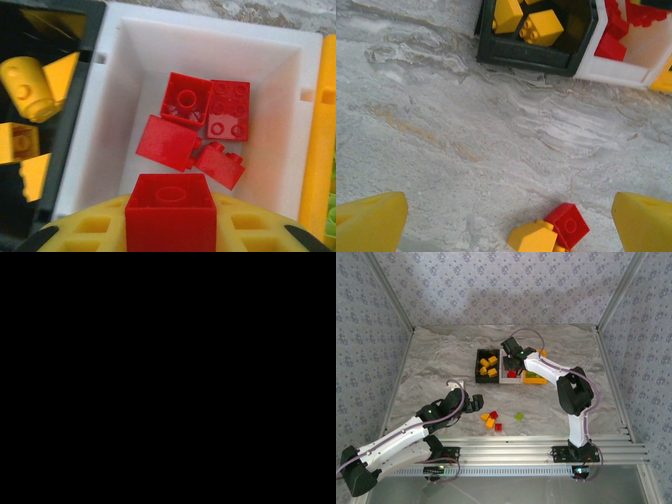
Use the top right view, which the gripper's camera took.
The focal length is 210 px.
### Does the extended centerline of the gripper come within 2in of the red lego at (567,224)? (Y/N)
N.

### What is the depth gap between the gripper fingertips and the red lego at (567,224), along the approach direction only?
Roughly 3in ahead of the tips.

